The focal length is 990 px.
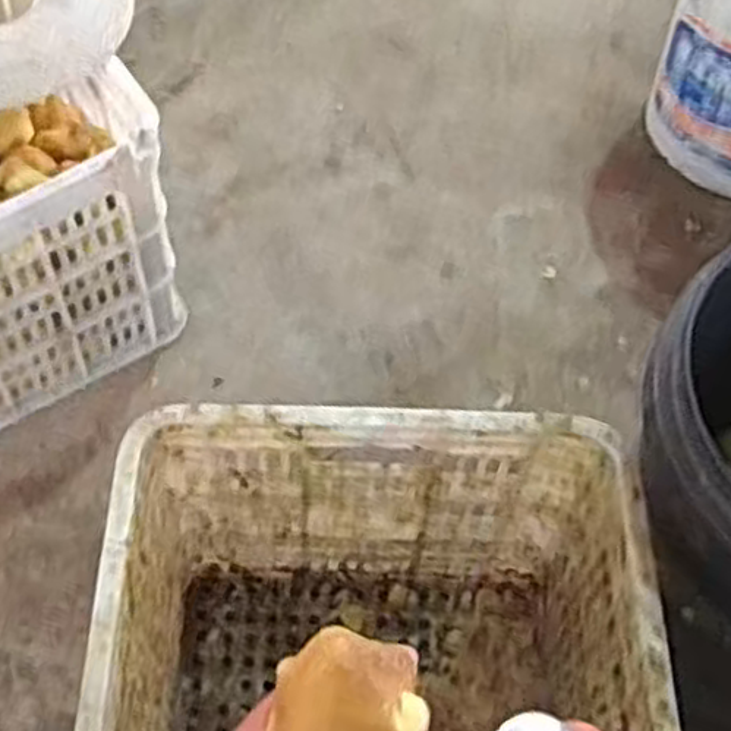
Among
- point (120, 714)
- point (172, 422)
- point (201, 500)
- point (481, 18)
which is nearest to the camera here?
point (120, 714)

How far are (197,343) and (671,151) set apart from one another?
0.59m

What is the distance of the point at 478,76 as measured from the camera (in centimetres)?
129.6

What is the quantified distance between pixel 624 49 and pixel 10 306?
0.86 m

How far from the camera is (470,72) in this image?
1300mm

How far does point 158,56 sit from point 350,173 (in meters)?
0.32

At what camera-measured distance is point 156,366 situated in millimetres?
1048

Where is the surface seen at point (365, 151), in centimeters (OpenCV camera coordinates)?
(-0.2, -25.6, 122.7)

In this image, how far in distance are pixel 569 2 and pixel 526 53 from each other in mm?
118

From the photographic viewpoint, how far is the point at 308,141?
1237mm

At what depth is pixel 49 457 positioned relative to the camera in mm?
986

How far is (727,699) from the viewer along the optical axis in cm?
85.6

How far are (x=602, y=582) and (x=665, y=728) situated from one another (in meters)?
0.13

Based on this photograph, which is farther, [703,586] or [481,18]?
[481,18]

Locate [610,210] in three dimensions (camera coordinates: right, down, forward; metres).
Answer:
(0.279, -0.176, 1.188)

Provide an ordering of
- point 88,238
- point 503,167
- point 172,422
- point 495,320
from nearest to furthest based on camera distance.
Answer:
point 172,422 < point 88,238 < point 495,320 < point 503,167

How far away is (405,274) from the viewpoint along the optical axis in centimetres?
112.5

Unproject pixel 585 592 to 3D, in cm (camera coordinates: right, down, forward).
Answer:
(16.2, 16.9, 74.2)

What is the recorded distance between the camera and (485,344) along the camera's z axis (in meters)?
1.07

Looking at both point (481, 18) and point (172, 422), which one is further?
point (481, 18)

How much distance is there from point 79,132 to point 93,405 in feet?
0.90

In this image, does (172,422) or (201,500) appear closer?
(172,422)

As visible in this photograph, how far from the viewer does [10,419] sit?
39.27 inches
